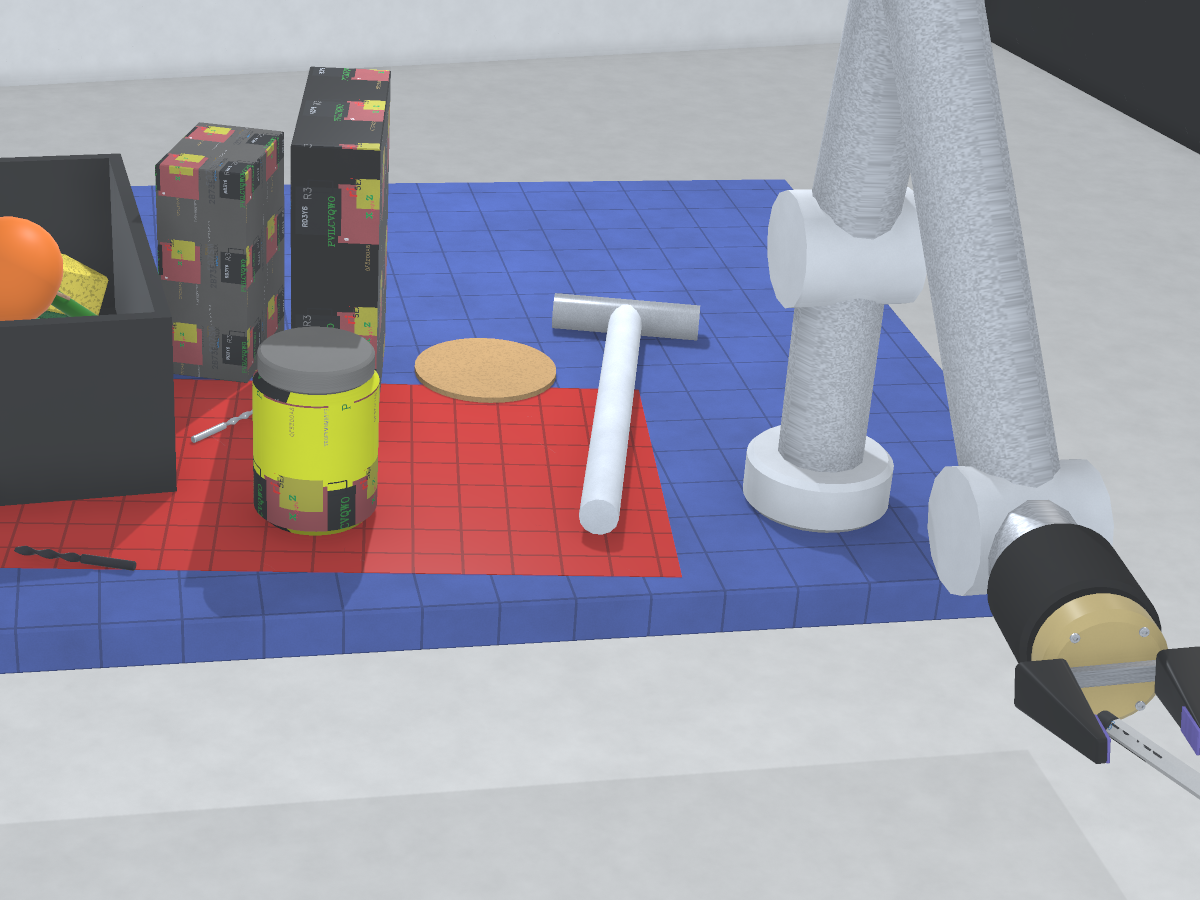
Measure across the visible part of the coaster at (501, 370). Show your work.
Actual size ≈ 10.1 cm
Opposite edges: (415, 370), (555, 370)
Size in pixels = 555 − 415 = 140 px
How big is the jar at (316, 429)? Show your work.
Actual size ≈ 12.7 cm
Opposite edges: (316, 327), (316, 534)
Size in pixels = 534 − 327 = 207 px
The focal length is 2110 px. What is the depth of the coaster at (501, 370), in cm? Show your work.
Distance = focal length × actual size ÷ size in pixels = 2110 × 10.1 ÷ 140 = 152.2 cm
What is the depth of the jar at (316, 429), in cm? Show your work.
Distance = focal length × actual size ÷ size in pixels = 2110 × 12.7 ÷ 207 = 129.5 cm
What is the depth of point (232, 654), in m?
1.218
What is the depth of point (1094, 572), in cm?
104.8
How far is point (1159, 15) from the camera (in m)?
4.841
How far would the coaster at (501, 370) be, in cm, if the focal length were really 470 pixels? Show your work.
Distance = focal length × actual size ÷ size in pixels = 470 × 10.1 ÷ 140 = 33.9 cm
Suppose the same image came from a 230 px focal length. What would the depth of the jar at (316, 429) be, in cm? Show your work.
Distance = focal length × actual size ÷ size in pixels = 230 × 12.7 ÷ 207 = 14.1 cm
